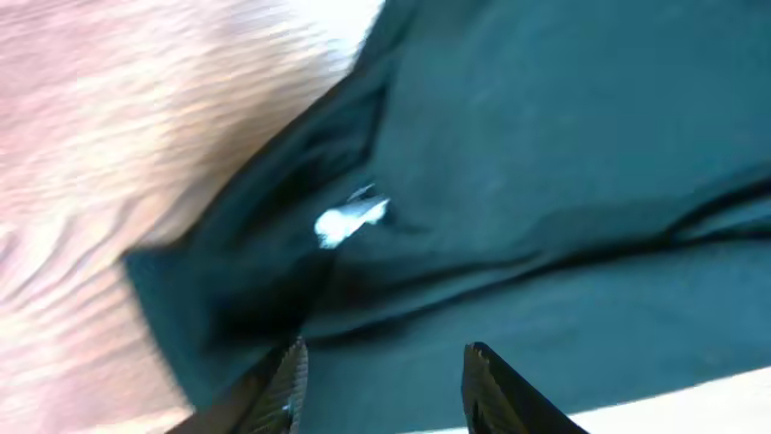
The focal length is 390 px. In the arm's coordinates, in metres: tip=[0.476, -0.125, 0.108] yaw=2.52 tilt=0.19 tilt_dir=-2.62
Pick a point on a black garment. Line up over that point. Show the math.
Black garment: pixel (552, 122)
Spot straight below the gripper: (368, 223)
Gap right in the image: about 0.092 m
Gap up in the image: about 0.051 m
Image right, in the arm's axes = (cos(yaw), sin(yaw)) = (cos(2.52), sin(2.52)) = (-0.813, 0.582)
Image up, in the arm's axes = (-sin(yaw), cos(yaw)) = (-0.582, -0.813)
Move = gap right * image right + gap up * image up = 0.092 * (-0.813, 0.582) + 0.051 * (-0.582, -0.813) = (-0.104, 0.012) m
New position = tip + move = (0.476, -0.125) + (-0.104, 0.012) = (0.372, -0.113) m
Length of the move = sqrt((-0.104)^2 + 0.012^2) = 0.105 m
Lined up before moving (within 0.02 m)? 0.105 >= 0.02, so no
